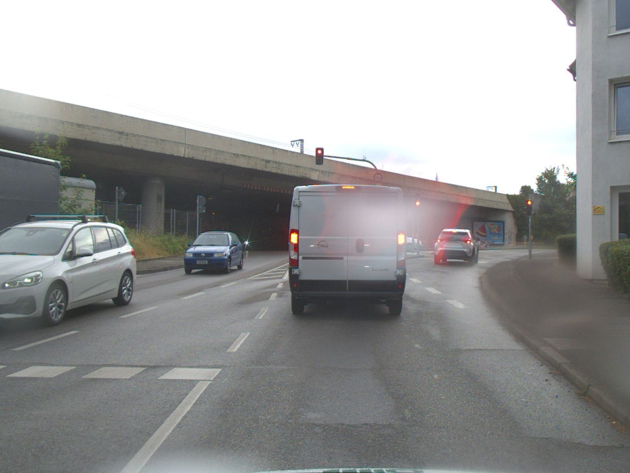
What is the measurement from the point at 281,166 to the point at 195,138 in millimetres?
7809

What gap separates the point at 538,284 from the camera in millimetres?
15794

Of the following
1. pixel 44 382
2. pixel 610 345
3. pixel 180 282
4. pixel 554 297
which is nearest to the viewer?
pixel 44 382

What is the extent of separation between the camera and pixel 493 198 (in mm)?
71987

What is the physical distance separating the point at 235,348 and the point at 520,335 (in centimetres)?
407

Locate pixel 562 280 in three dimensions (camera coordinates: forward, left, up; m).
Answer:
(16.69, -6.58, -1.12)

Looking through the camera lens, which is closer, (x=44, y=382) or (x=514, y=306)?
(x=44, y=382)

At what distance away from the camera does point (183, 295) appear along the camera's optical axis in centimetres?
1442

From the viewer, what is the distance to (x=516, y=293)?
13.9m

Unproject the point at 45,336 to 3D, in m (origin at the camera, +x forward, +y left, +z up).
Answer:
(9.54, 3.97, -1.39)

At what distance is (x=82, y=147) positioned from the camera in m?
37.8

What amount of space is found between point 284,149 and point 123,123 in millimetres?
13260

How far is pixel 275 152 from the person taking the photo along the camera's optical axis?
4622 centimetres

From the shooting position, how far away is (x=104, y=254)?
11.9m

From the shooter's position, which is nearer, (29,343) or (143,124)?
(29,343)

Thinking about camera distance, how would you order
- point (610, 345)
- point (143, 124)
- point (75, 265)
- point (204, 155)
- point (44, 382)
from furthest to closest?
point (204, 155), point (143, 124), point (75, 265), point (610, 345), point (44, 382)

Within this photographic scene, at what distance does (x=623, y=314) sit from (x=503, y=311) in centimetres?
191

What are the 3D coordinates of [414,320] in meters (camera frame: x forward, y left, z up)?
(10.55, -1.66, -1.33)

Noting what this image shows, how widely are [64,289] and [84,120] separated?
27229mm

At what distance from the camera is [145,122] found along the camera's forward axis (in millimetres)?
38192

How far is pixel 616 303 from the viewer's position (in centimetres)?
1157

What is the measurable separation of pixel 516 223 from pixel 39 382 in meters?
75.9

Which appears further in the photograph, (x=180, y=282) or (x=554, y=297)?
(x=180, y=282)
